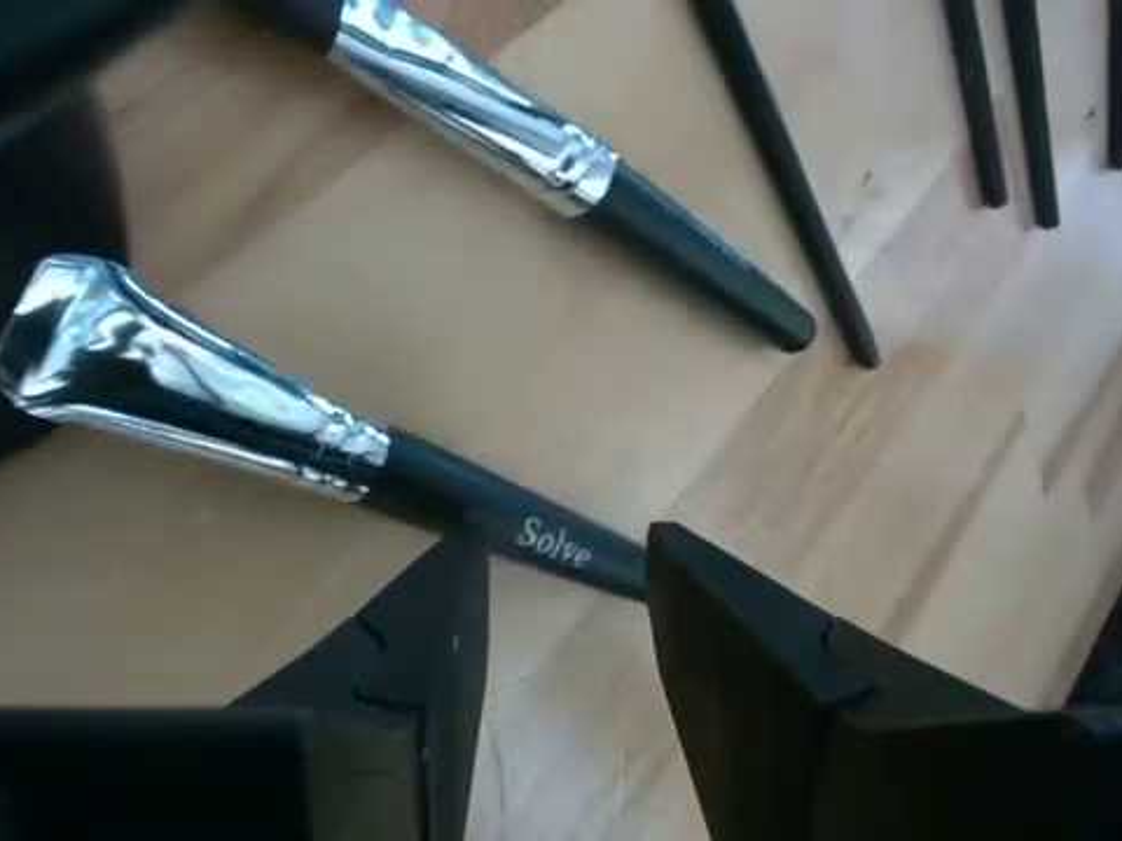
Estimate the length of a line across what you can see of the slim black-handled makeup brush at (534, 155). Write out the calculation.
True size ~ 1.2 cm
Edge pixels: (519, 180), (560, 115)
Size in pixels = sqrt((560 - 519)**2 + (180 - 115)**2) = 77 px
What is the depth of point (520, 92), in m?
0.11
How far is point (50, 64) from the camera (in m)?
0.08
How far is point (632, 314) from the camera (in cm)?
14.2
